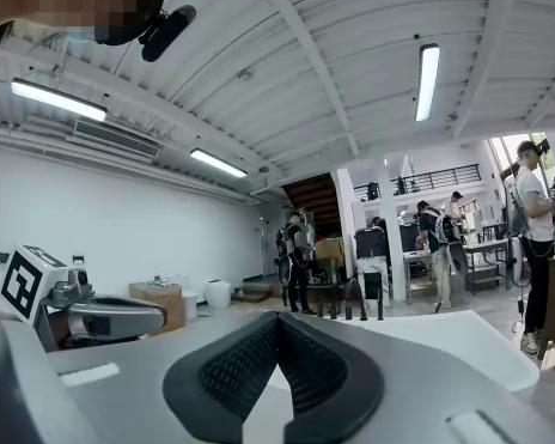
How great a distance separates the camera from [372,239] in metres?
3.052

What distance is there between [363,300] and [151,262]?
3.207 metres

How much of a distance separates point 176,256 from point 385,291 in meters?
3.635

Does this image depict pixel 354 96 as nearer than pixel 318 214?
Yes

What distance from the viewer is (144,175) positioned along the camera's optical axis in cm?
270.4

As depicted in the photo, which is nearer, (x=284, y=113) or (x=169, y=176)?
(x=284, y=113)

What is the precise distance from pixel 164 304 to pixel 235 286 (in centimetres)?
223.6

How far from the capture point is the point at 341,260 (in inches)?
126.65

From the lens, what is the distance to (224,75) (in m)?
1.521

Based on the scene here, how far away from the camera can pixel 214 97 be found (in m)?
1.788

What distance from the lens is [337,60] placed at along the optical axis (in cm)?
139.6

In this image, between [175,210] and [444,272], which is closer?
[444,272]

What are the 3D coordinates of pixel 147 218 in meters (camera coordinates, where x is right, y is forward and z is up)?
(-2.283, 2.797, 0.057)

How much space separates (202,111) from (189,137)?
1.844ft

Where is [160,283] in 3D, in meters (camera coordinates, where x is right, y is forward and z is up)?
(-1.670, 2.275, -0.879)

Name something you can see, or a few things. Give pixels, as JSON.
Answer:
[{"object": "plain white wall", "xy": [98, 223]}]

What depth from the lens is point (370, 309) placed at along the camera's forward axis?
2452 mm

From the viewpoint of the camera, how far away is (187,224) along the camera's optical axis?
3469mm
